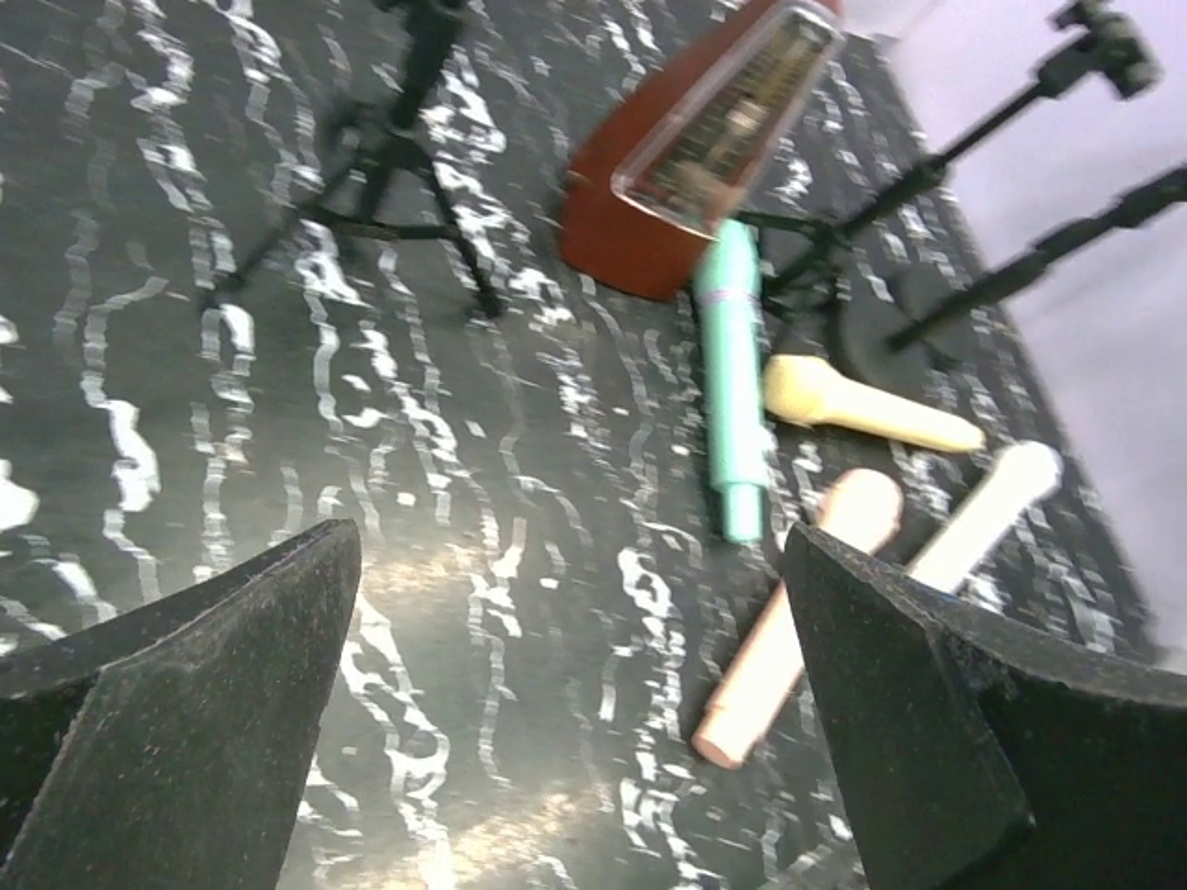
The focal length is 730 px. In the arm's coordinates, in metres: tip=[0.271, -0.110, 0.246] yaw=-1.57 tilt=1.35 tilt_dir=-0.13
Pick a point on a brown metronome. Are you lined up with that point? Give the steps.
Brown metronome: at (670, 165)
Going straight down, the gripper lands at: (330, 676)
Error right in the image ≈ 0.134 m
Error up in the image ≈ 0.290 m
Image right, in the arm's axes = (cos(yaw), sin(yaw)) = (cos(-1.57), sin(-1.57)) = (0.001, -1.000)
Image up, in the arm's axes = (-sin(yaw), cos(yaw)) = (1.000, 0.001)
Move = error right × image right + error up × image up = 0.134 × (0.001, -1.000) + 0.290 × (1.000, 0.001) = (0.290, -0.134) m
Target = tip + move = (0.271, -0.110) + (0.290, -0.134) = (0.561, -0.244) m
Length of the move = √(0.290² + (-0.134)²) = 0.319 m
Lined up (within 0.02 m)? 0.319 ≥ 0.02, so no
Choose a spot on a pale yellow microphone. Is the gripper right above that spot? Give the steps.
Pale yellow microphone: at (805, 390)
Going straight down, the gripper lands at: (330, 676)
Error right in the image ≈ 0.279 m
Error up in the image ≈ 0.203 m
Image right, in the arm's axes = (cos(yaw), sin(yaw)) = (cos(-1.57), sin(-1.57)) = (0.001, -1.000)
Image up, in the arm's axes = (-sin(yaw), cos(yaw)) = (1.000, 0.001)
Move = error right × image right + error up × image up = 0.279 × (0.001, -1.000) + 0.203 × (1.000, 0.001) = (0.203, -0.279) m
Target = tip + move = (0.271, -0.110) + (0.203, -0.279) = (0.474, -0.389) m
Length of the move = √(0.203² + (-0.279)²) = 0.345 m
Lined up (within 0.02 m)? 0.345 ≥ 0.02, so no
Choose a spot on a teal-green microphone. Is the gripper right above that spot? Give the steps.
Teal-green microphone: at (727, 279)
Going straight down, the gripper lands at: (330, 676)
Error right in the image ≈ 0.220 m
Error up in the image ≈ 0.278 m
Image right, in the arm's axes = (cos(yaw), sin(yaw)) = (cos(-1.57), sin(-1.57)) = (0.001, -1.000)
Image up, in the arm's axes = (-sin(yaw), cos(yaw)) = (1.000, 0.001)
Move = error right × image right + error up × image up = 0.220 × (0.001, -1.000) + 0.278 × (1.000, 0.001) = (0.278, -0.220) m
Target = tip + move = (0.271, -0.110) + (0.278, -0.220) = (0.549, -0.330) m
Length of the move = √(0.278² + (-0.220)²) = 0.355 m
Lined up (within 0.02 m)? 0.355 ≥ 0.02, so no
